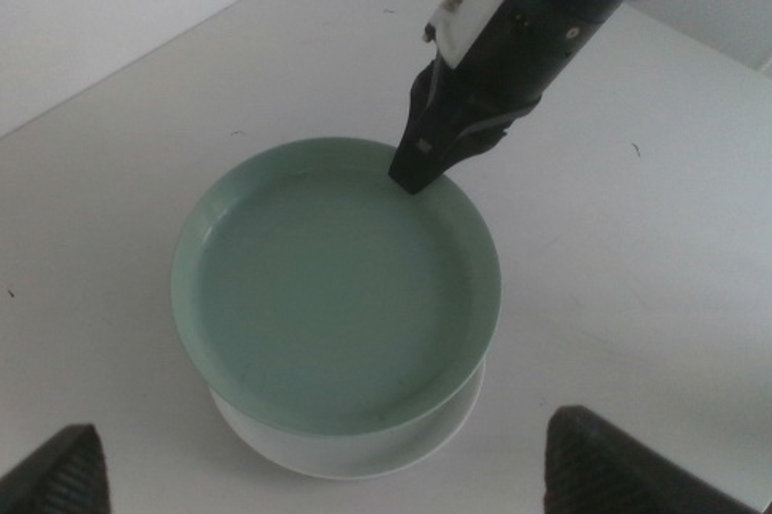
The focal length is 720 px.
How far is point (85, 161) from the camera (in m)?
0.620
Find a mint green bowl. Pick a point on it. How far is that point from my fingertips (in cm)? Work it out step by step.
Where the fingertips would meet: pixel (332, 474), depth ≈ 11.9 cm
Mint green bowl: pixel (335, 272), depth ≈ 42.2 cm
Forward = object depth - fingertip depth = 42.2 - 11.9 = 30.3 cm
Right of the fingertips ≈ 1.2 cm
Down from the fingertips ≈ -3.9 cm
Total distance = sqrt(forward^2 + right^2 + down^2) = sqrt(30.3^2 + 1.2^2 + (-3.9)^2) = 30.6 cm
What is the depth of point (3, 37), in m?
0.557
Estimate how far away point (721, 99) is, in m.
0.656
